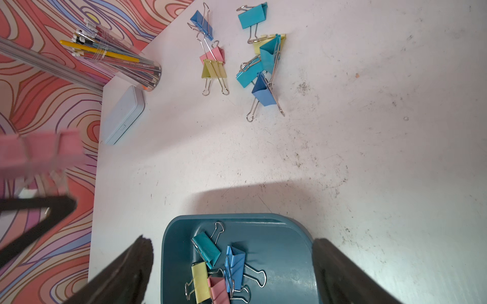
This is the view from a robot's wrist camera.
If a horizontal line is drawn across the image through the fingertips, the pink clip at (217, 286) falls below it.
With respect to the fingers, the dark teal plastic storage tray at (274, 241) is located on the right.
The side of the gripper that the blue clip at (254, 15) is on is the right.
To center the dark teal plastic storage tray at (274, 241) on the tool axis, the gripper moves 57 millimeters to the right and 138 millimeters down.
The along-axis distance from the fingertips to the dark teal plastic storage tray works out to 111 millimeters.
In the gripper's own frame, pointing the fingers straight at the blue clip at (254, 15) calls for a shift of 33 millimeters to the right and 162 millimeters up.
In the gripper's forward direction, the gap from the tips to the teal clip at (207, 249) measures 134 millimeters.
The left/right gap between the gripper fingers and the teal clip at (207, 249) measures 52 millimeters to the left.
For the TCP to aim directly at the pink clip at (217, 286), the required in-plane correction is 31 millimeters to the left and 214 millimeters down.
